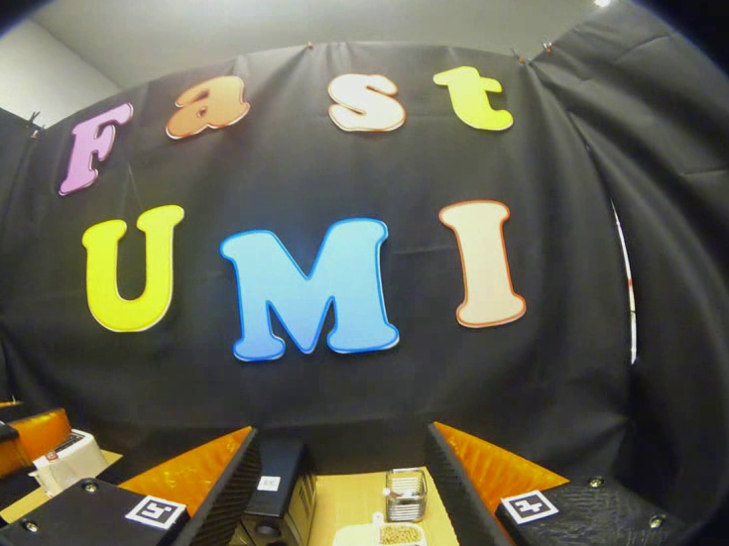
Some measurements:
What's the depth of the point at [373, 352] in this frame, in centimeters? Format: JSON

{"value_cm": 61.5}

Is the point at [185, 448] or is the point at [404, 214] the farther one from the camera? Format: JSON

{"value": "point at [404, 214]"}

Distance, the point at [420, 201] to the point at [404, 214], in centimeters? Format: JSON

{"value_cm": 5.0}

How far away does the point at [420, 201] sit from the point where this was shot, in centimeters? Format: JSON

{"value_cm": 65.3}

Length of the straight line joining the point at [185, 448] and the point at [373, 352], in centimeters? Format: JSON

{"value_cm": 43.0}

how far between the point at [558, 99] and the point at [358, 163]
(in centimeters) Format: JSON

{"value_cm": 72.9}

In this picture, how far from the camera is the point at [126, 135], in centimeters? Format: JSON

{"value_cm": 60.9}

